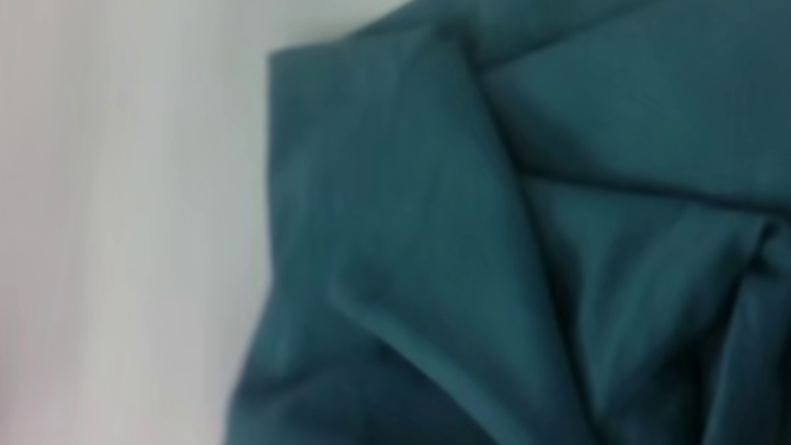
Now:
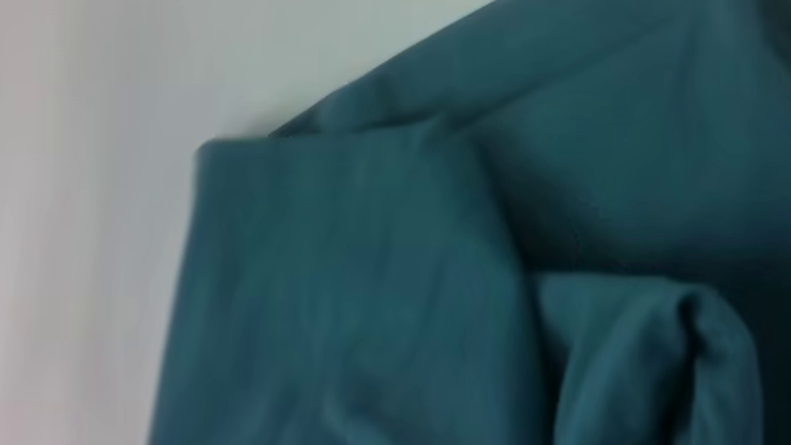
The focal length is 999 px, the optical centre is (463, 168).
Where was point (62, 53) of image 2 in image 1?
out of view
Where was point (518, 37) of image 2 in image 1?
out of view
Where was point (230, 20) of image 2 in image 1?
out of view
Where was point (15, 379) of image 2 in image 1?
[154, 291]
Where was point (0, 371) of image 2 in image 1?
[138, 282]
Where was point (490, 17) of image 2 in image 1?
out of view
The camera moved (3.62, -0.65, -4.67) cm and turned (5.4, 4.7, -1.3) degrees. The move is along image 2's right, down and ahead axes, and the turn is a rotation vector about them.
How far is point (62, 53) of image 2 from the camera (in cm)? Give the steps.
Same point in image 1: out of view, so can't triangulate
Depth ≈ 53.5 cm
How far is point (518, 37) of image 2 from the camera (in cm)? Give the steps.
Same point in image 1: out of view, so can't triangulate
Depth ≈ 31.4 cm
